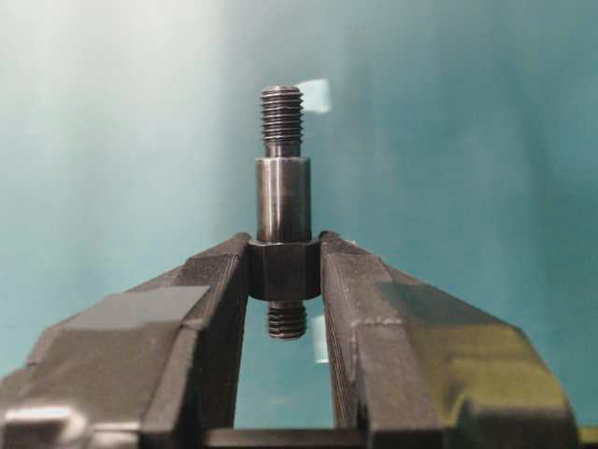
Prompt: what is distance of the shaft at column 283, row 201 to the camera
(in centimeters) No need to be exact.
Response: about 15 cm

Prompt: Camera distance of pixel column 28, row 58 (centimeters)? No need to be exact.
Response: about 24 cm

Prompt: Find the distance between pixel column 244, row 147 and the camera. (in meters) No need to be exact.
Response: about 0.23 m

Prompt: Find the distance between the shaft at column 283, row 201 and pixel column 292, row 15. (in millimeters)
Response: about 118 mm

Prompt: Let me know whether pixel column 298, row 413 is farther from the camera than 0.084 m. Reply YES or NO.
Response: YES

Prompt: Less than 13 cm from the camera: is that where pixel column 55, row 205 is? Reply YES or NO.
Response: NO

